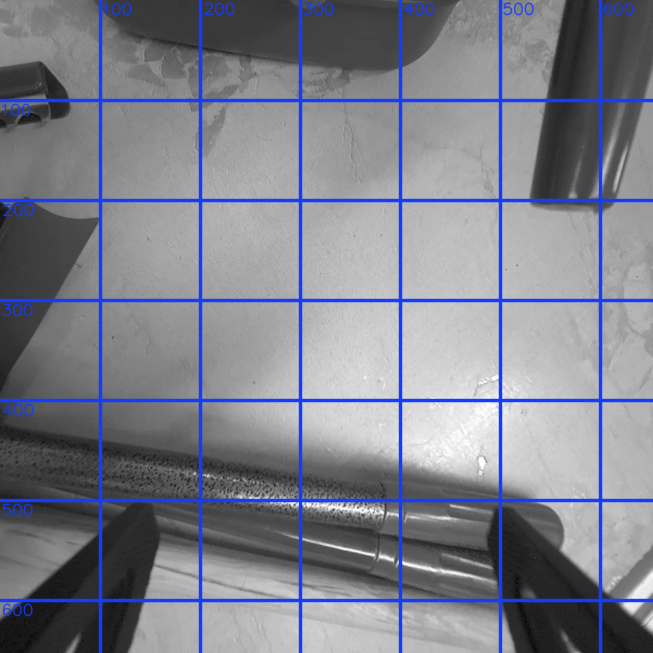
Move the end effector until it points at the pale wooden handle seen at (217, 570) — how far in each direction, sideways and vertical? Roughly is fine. Left 2 inches / down 4 inches
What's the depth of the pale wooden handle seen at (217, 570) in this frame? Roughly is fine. 8 inches
